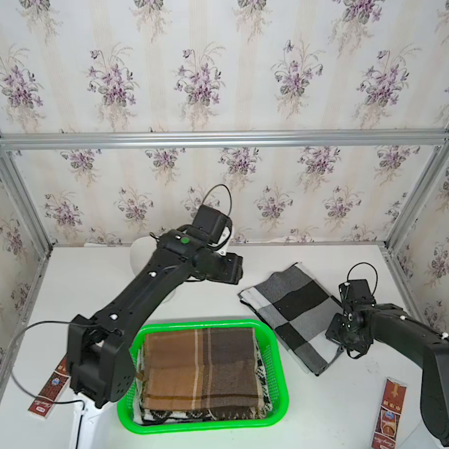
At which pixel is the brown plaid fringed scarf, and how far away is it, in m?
(217, 372), 0.841 m
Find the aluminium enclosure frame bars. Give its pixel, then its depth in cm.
(3, 142), 95.5 cm
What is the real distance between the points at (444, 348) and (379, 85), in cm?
70.1
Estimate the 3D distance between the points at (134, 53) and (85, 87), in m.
0.15
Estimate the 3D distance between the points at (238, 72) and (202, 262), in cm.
52.7
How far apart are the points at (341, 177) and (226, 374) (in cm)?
68.4
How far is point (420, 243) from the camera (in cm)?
113.9
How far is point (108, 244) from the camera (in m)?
1.25
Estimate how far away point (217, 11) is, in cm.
78.4
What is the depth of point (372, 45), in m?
0.83
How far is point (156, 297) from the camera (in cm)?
58.0
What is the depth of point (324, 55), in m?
0.85
